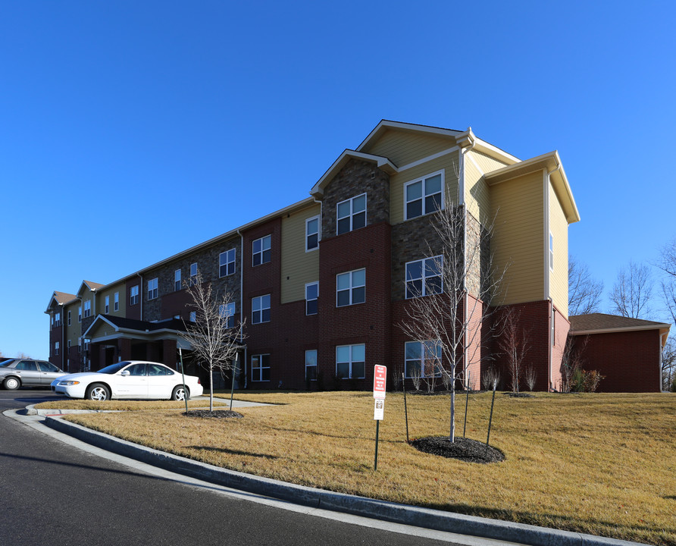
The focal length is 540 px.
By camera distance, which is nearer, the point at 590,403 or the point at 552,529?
the point at 552,529

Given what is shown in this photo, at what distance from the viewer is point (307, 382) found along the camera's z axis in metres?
24.7

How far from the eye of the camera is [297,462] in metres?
8.07

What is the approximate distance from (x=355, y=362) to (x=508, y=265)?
7476mm

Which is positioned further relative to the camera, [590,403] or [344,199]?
[344,199]

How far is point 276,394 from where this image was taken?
20.4 metres

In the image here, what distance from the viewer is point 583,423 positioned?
40.3ft

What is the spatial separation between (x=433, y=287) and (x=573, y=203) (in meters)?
10.2

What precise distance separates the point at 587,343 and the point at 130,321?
24.9m

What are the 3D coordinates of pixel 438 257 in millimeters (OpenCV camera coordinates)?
(3753, -581, 20156)

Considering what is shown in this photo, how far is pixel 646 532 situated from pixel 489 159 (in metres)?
19.8

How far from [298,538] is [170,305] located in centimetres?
3360

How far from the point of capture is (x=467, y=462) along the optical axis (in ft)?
29.0

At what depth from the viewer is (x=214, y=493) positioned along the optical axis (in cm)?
685

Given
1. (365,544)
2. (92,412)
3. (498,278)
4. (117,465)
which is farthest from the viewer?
(498,278)

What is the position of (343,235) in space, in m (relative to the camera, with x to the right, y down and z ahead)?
(0.25, -1.67, 24.00)

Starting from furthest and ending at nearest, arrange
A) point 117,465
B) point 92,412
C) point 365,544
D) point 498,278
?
1. point 498,278
2. point 92,412
3. point 117,465
4. point 365,544

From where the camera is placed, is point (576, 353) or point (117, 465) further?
point (576, 353)

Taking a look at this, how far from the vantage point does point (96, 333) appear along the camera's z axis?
33.7 meters

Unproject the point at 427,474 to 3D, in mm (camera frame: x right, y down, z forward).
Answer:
(1303, 2919, 7824)

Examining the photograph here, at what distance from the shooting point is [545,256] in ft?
68.9

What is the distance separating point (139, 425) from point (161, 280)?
2959 cm

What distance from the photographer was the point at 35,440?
31.9 ft
